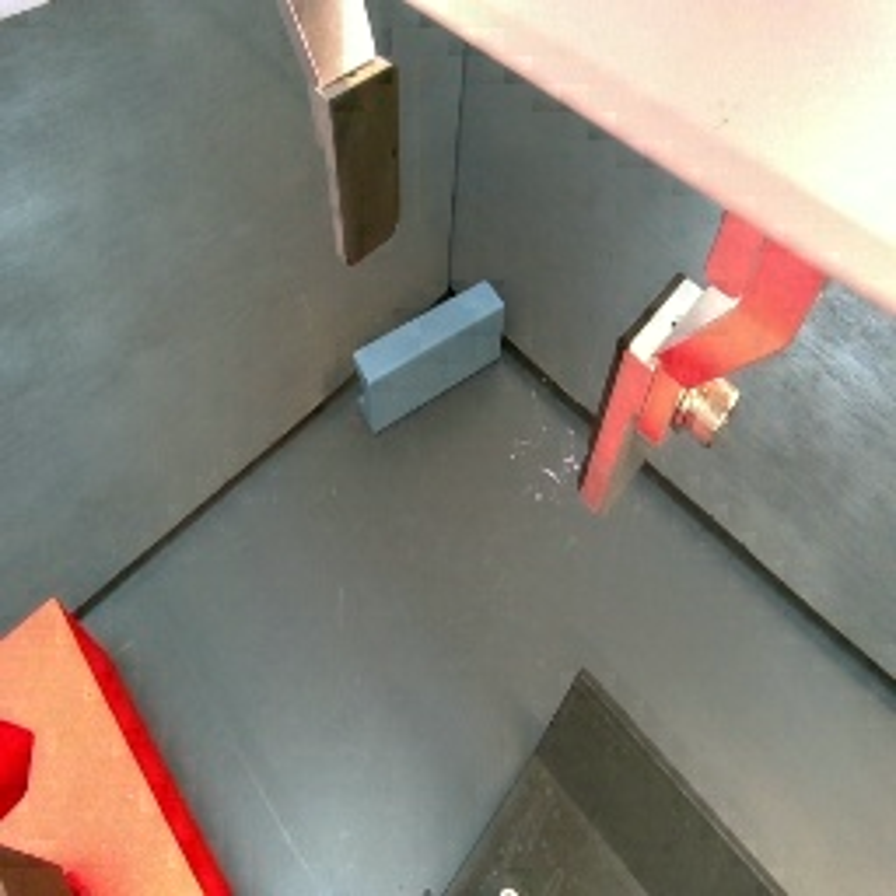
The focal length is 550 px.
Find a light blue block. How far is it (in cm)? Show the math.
Position in the image: (407, 369)
Endpoints: (363, 393), (503, 313)
Apparent span = sqrt((503 - 363)^2 + (393 - 313)^2) = 161 px
Real span: about 10.1 cm
Depth = focal length * real span / apparent span = 550 * 10.1 / 161 = 34.5 cm
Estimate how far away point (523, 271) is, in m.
0.379
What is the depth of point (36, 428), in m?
0.281
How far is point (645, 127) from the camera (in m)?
0.067
